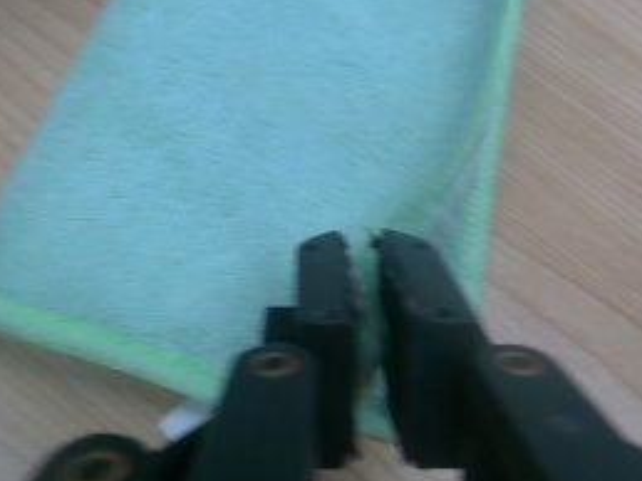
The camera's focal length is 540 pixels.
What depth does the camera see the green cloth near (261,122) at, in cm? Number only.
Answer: 15.4
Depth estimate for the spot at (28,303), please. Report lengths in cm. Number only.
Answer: 12.1
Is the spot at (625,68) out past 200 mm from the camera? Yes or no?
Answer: no
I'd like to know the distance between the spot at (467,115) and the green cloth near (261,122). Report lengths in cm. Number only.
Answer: 5.9
